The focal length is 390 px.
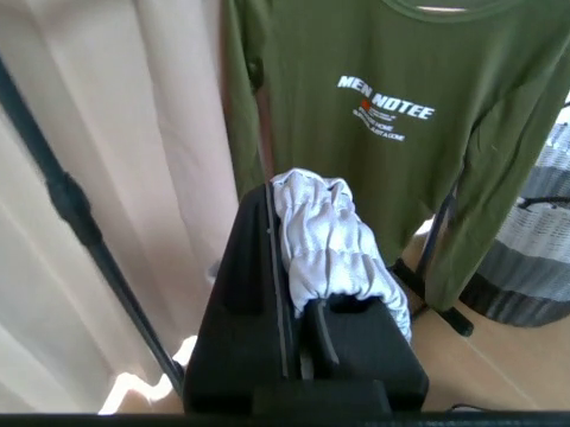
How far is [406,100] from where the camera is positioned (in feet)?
1.87

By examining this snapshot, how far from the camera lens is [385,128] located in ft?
2.00

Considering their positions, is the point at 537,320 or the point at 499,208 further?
the point at 537,320

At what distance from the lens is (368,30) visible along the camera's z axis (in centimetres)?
51.5

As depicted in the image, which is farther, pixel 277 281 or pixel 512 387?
pixel 512 387

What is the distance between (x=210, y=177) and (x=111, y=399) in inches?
33.46

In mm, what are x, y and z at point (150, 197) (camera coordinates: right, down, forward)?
(-267, -32, 752)

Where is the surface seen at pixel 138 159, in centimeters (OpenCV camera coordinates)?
(-26.2, -9.7, 67.8)

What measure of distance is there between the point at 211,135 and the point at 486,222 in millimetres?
489

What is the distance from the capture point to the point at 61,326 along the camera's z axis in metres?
0.82

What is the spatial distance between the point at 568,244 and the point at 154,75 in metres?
0.92

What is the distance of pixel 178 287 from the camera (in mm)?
1016

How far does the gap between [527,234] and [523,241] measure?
2.6cm

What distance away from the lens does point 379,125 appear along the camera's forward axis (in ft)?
2.00

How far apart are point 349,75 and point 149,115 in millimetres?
320

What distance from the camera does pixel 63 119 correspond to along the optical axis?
55.8cm

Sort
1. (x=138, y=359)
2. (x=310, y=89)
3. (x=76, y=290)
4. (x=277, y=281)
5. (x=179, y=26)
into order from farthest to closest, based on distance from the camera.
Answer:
(x=138, y=359), (x=76, y=290), (x=310, y=89), (x=179, y=26), (x=277, y=281)

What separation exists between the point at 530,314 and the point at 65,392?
1269 millimetres

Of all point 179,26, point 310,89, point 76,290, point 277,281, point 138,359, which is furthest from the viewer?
point 138,359

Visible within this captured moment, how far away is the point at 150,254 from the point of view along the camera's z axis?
88.2 centimetres

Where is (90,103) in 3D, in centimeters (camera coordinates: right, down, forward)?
(-29.8, -16.9, 57.4)

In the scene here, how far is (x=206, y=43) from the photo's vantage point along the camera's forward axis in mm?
496

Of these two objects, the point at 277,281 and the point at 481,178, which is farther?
the point at 481,178
